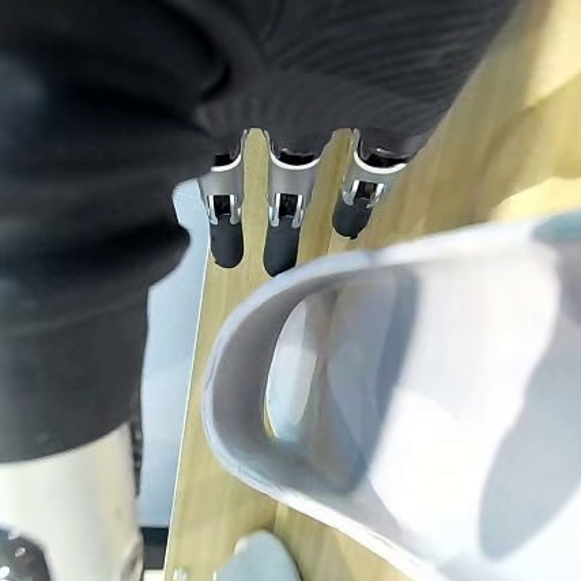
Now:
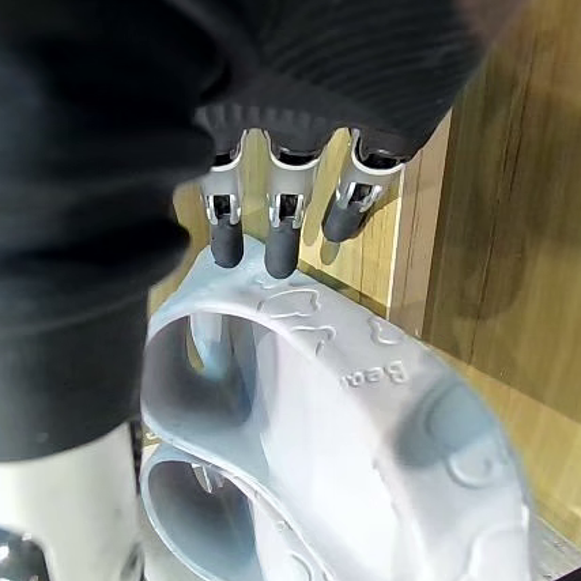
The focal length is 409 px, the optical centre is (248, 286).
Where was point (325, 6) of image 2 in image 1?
on the gripper
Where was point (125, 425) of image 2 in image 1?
on the gripper
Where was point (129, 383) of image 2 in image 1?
on the gripper
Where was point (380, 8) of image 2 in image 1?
on the gripper
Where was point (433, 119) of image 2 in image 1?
on the gripper
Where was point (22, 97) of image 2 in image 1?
on the gripper
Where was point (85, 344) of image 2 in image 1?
on the gripper
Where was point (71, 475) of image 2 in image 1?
on the gripper
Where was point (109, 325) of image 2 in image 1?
on the gripper
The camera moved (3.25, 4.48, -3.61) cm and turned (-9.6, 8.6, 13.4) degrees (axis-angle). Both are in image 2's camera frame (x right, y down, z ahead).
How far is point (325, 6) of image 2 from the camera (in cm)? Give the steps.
In image 1: it moves with the camera, so can't triangulate
Depth ≈ 5.0 cm
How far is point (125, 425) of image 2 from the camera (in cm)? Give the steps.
In image 1: it moves with the camera, so can't triangulate
Depth ≈ 6.2 cm
